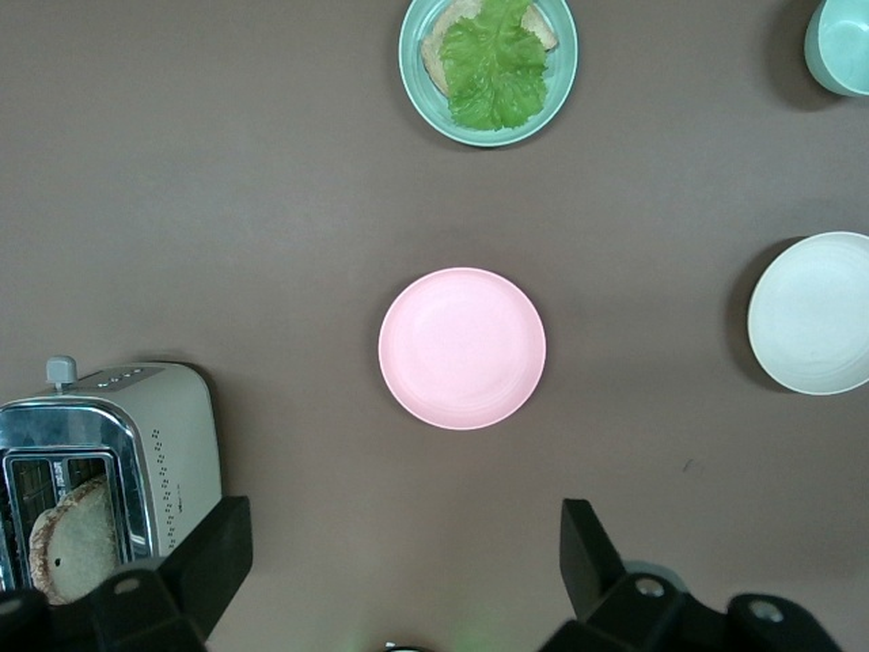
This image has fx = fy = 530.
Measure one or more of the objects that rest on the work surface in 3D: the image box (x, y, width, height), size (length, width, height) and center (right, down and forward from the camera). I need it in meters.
1. pink plate: [379, 268, 167, 163]; [0.194, 0.193, 0.016]; [0.033, 0.028, 0.643] m

